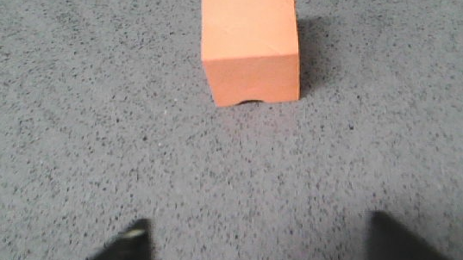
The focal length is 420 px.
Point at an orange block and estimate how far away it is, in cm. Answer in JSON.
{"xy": [250, 50], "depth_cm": 26.6}
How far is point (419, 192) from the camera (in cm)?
28.1
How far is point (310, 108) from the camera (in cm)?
31.3
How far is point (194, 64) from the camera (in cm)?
33.8
